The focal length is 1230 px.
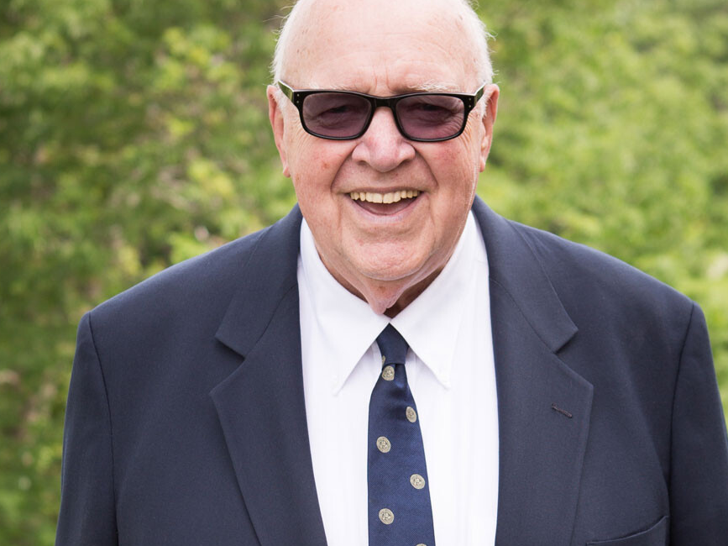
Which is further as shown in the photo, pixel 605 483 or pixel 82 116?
pixel 82 116

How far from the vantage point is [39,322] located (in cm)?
1048

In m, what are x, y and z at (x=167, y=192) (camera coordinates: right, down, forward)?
(-1.68, -0.68, 10.41)

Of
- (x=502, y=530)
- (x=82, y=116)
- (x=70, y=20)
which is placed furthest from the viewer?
(x=82, y=116)

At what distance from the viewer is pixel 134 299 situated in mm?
1884

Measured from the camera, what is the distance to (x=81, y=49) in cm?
972

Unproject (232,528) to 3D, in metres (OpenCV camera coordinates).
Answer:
(-0.18, 0.36, 1.70)

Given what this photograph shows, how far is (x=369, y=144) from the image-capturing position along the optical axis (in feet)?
5.60

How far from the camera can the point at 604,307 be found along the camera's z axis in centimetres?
186

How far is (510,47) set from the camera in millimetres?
10616

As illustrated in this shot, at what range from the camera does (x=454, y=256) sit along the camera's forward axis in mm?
1866

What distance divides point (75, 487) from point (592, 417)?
2.52 ft

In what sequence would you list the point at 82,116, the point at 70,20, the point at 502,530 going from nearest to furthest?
1. the point at 502,530
2. the point at 70,20
3. the point at 82,116

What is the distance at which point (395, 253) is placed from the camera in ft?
5.63

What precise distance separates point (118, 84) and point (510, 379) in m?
8.92

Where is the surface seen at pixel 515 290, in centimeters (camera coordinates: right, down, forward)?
(23, 3, 186)

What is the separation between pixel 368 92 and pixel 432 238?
0.22 meters

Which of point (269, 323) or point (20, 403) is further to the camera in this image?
point (20, 403)

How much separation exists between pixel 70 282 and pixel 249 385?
941 centimetres

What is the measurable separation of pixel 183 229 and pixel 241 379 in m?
8.47

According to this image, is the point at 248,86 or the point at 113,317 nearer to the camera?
the point at 113,317

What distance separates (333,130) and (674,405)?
2.08 ft

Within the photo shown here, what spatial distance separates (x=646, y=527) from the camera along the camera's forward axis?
5.63 ft
